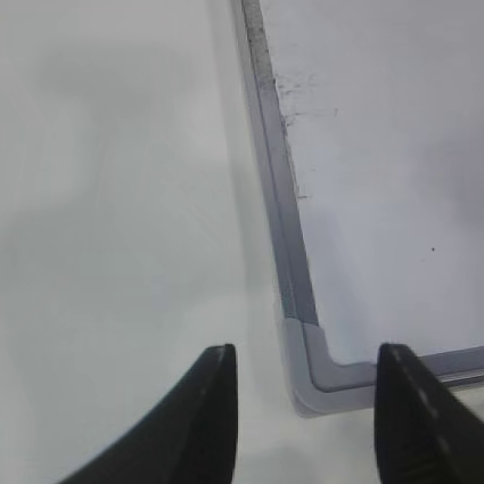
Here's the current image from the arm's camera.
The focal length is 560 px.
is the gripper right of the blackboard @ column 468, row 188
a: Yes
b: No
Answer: b
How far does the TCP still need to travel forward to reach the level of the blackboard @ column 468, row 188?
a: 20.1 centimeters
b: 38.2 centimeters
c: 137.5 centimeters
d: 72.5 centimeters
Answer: a
